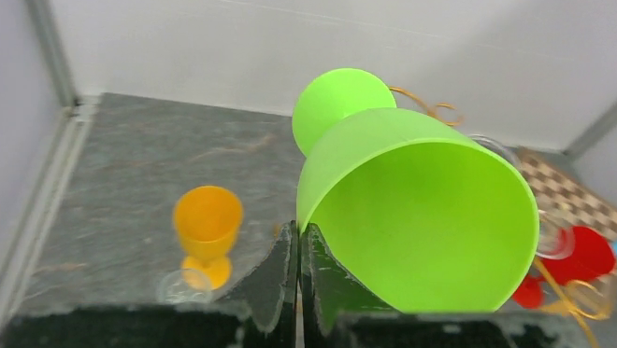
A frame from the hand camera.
Pixel [125, 41] appears at a camera distance of 73.6 cm.
The estimated depth of pixel [183, 46] from the camera is 75.2 cm.
The distance from pixel [598, 253] to pixel [125, 41] is 87.5 cm.
Between pixel [408, 12] and pixel [183, 46], the distance is 41.3 cm.
Looking at pixel [203, 249] and pixel [337, 103], the one further back is pixel [203, 249].
Measured from the camera, the closer of pixel [408, 12] and pixel [5, 24] is pixel [5, 24].
